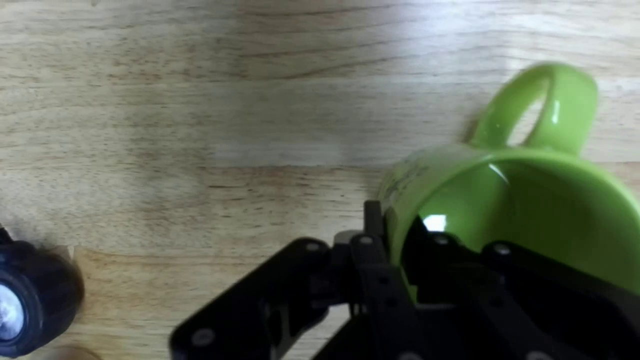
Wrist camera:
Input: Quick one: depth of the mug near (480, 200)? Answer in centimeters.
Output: 20.4 cm.
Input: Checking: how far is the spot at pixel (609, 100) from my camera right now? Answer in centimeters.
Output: 19.6 cm.
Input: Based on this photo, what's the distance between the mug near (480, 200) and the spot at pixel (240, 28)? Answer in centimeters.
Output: 16.7 cm.
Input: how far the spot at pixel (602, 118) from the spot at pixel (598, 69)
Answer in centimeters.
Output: 2.6 cm.
